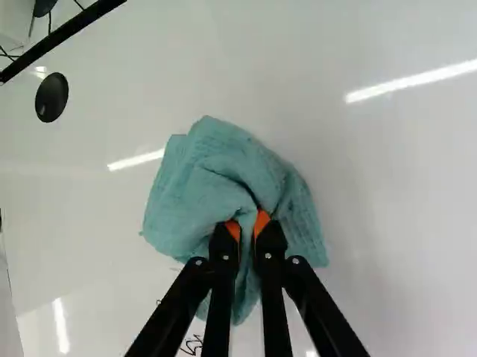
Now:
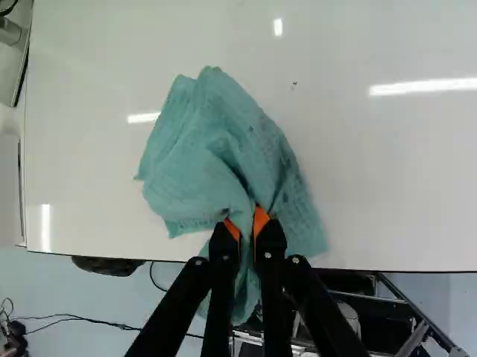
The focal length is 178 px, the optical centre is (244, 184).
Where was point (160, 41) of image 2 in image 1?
[111, 200]
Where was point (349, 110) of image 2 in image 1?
hidden
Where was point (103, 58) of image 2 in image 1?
[64, 213]
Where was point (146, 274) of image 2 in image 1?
hidden
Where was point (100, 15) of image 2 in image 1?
[55, 170]
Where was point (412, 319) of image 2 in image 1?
out of view
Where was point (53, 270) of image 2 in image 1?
hidden
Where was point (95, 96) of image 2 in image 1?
[63, 249]
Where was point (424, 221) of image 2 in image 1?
out of view
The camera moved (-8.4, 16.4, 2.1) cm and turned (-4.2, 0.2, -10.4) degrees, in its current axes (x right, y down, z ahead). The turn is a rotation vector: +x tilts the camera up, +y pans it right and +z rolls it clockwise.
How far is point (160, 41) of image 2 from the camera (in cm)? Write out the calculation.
Same point in image 1: (111, 200)
Lens distortion: small
Corrected for the turn = (111, 200) rotated by (4.2, -0.2, 10.4) degrees = (110, 163)
Parallax in y = 163 − 41 = 122 px
Pixels from centre = 163 − 184 = -21 px
Depth = (focal length × move down − pixels from centre × move ahead) / parallax = (178 × 16.4 − (-21) × 2.1) / 122 = (2919.2 − (-44.1)) / 122 = 2963.3 / 122 = 24.3 cm
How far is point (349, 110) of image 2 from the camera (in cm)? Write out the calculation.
Same point in image 1: hidden, so can't triangulate
Depth by eye ≈ 18.5 cm
